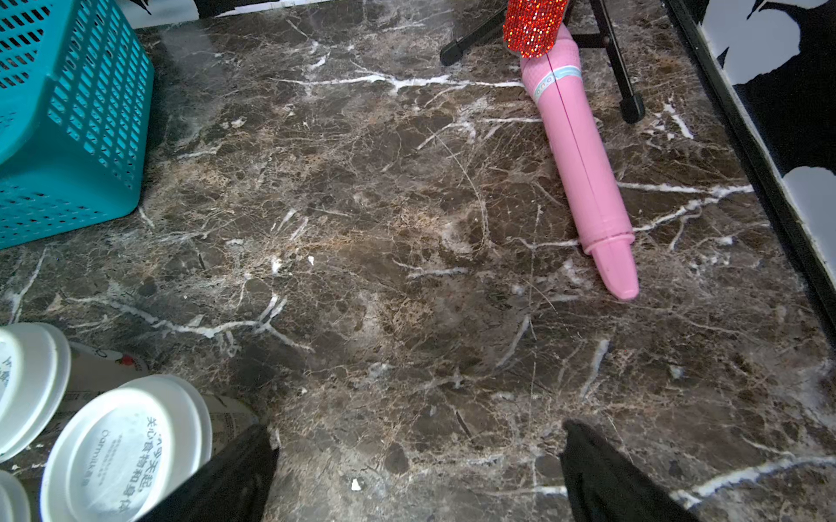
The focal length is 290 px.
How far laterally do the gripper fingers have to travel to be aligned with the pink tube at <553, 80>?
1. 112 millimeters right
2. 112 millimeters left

1.

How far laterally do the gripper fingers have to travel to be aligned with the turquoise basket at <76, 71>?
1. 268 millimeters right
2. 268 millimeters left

2.

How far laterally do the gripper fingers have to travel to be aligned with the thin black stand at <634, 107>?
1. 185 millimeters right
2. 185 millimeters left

1.

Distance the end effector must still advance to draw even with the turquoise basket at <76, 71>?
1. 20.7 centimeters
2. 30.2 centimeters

1.

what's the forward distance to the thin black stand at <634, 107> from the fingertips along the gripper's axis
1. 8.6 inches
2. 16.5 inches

1.

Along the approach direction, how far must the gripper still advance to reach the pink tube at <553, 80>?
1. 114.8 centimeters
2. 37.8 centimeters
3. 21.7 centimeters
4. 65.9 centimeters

3.

